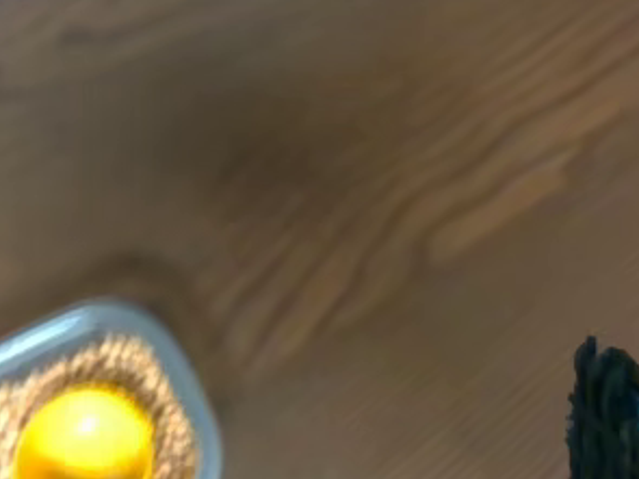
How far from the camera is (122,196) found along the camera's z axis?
443 millimetres

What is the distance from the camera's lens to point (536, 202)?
45.3 cm

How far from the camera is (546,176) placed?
1.509ft

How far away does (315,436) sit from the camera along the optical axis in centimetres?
39.2

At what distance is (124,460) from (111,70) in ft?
0.920

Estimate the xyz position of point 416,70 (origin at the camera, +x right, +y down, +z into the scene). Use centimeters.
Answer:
(6.4, -11.6, 49.1)

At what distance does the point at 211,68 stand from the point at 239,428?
0.804 feet

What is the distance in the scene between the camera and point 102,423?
1.082 feet

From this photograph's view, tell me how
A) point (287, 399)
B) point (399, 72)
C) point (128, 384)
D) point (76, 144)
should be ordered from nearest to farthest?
point (128, 384)
point (287, 399)
point (76, 144)
point (399, 72)

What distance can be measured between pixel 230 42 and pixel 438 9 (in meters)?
0.150

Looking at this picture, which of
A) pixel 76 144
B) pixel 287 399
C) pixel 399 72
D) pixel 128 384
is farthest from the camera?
pixel 399 72

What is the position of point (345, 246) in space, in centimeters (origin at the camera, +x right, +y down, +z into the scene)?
(1.4, 0.3, 43.7)

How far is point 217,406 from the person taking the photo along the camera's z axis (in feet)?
1.297

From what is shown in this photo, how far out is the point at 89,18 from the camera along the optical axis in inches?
19.66

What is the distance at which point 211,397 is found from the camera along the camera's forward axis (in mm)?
397

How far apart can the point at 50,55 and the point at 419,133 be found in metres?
0.267

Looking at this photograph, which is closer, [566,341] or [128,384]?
[128,384]

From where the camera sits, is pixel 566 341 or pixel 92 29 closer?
pixel 566 341

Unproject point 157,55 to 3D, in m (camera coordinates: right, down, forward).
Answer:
(-0.117, -0.132, 0.488)

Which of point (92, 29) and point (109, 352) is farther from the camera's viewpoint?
point (92, 29)

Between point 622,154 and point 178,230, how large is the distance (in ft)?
0.913

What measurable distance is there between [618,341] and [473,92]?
177 millimetres

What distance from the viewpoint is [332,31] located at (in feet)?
1.647
